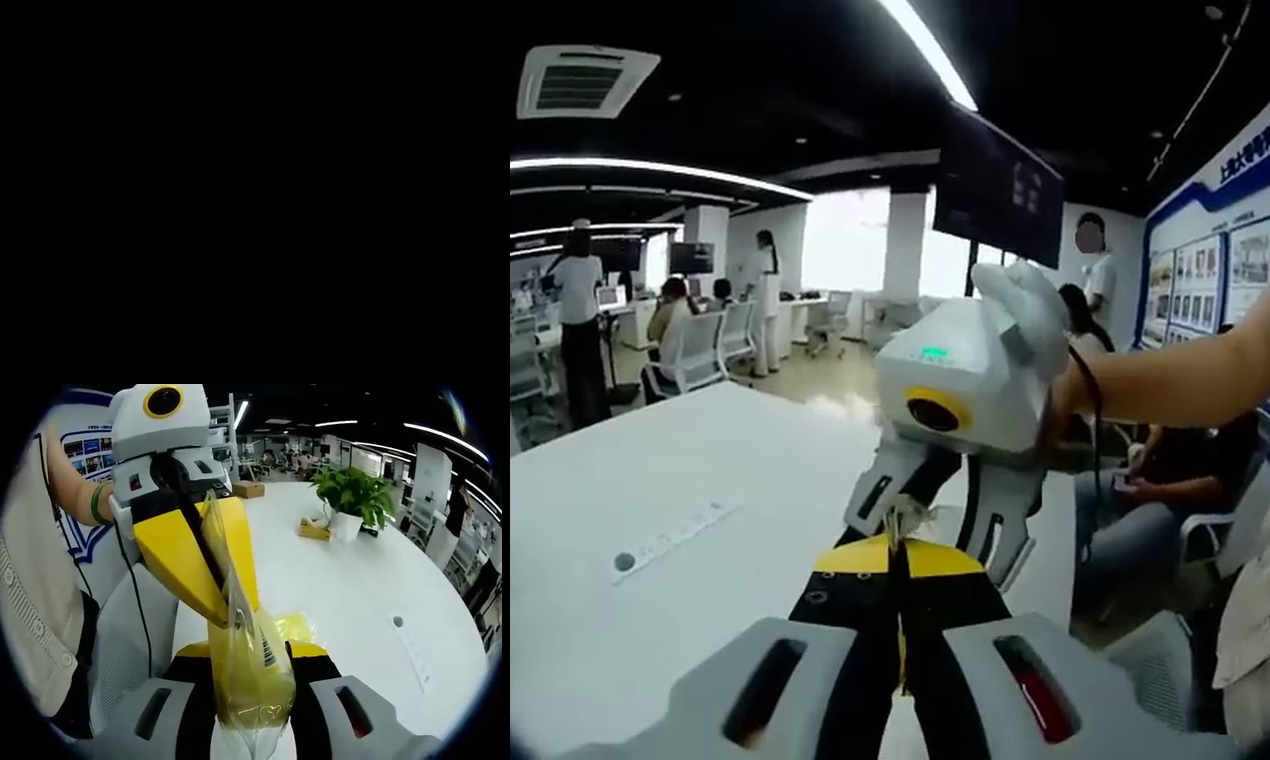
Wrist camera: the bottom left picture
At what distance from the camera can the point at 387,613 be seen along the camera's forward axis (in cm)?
34.6

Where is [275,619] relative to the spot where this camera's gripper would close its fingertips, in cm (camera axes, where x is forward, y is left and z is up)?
(25.7, -4.3, -6.6)

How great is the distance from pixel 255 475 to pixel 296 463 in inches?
60.86

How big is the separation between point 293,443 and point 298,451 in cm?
33.2

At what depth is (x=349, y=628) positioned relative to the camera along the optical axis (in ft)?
1.111

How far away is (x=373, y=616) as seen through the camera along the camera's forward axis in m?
0.349

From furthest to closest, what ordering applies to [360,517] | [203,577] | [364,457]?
1. [364,457]
2. [360,517]
3. [203,577]

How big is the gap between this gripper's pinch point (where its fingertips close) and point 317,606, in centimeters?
31.9

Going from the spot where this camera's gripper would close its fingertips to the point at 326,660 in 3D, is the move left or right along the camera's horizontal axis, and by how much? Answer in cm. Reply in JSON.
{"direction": "right", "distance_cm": 2.7}

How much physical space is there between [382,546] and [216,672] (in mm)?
834

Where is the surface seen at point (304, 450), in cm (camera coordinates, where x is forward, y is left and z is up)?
(454.1, -185.4, 423.5)

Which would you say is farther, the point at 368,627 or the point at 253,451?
the point at 253,451

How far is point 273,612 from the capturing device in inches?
15.80

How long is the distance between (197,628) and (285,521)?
642 millimetres

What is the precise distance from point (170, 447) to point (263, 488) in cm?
118.1

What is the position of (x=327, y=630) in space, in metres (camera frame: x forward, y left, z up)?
(0.343, -0.177, -0.146)

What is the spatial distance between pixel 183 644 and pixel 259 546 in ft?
1.423

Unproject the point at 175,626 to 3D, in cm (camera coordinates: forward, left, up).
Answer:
(37.5, 19.6, -14.7)

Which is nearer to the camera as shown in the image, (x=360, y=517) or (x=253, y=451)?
(x=360, y=517)

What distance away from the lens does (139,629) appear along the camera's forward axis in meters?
0.301

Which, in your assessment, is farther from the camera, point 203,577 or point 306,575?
point 306,575

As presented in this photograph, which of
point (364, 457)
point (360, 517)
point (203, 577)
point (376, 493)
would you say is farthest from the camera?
point (364, 457)

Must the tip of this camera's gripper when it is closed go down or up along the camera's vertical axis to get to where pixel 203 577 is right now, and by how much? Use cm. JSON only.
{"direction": "up", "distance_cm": 5.2}

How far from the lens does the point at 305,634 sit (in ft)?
1.002

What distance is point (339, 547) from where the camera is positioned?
1.958 ft

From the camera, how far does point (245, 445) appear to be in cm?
460.5

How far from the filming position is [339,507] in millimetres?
547
